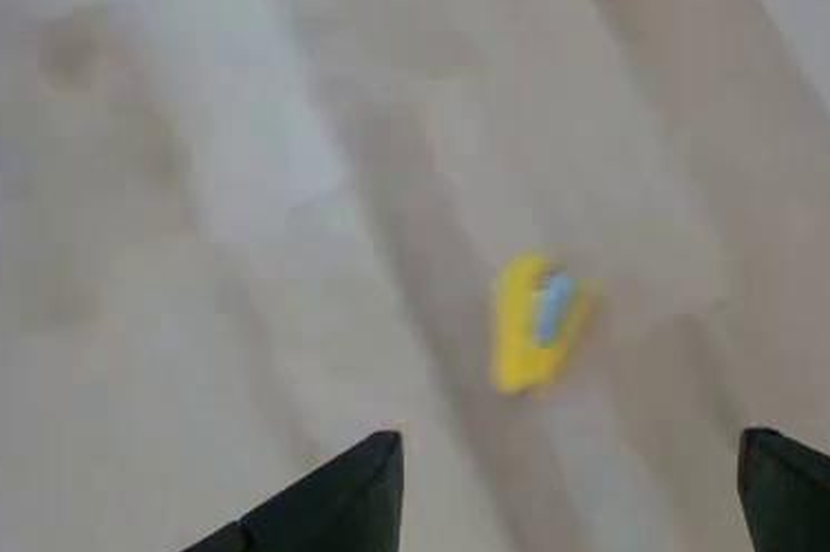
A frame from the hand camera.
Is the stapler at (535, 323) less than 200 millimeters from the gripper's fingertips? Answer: Yep
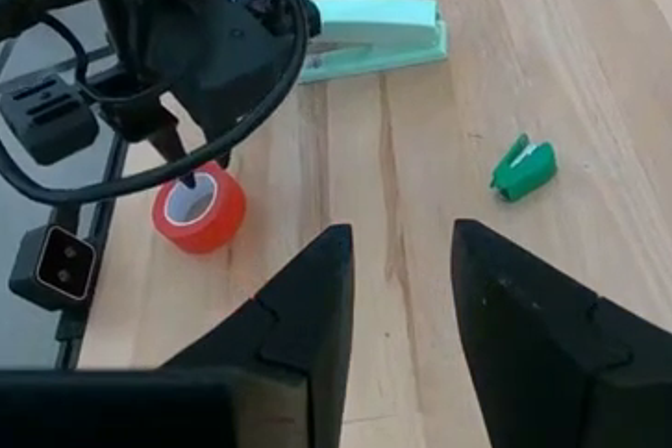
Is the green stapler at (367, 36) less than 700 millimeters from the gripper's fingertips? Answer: Yep
